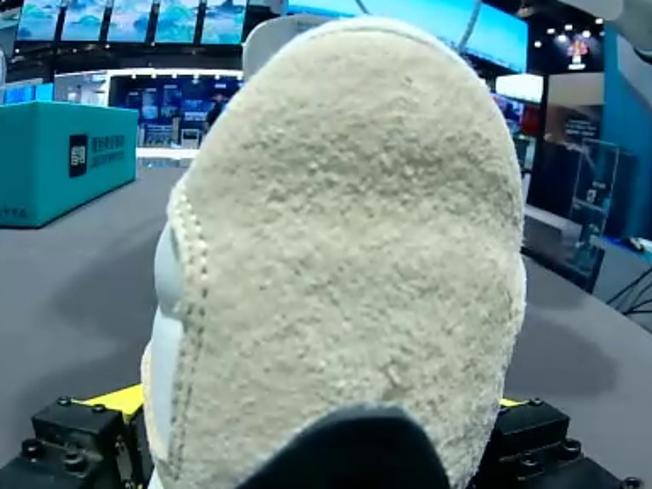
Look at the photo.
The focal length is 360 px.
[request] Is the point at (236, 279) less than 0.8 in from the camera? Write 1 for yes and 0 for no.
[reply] 0
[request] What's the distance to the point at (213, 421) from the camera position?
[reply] Depth: 4.7 cm.
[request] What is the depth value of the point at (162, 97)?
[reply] Close to 462.5 cm.
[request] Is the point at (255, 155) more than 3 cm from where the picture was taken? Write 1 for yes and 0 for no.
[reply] 1
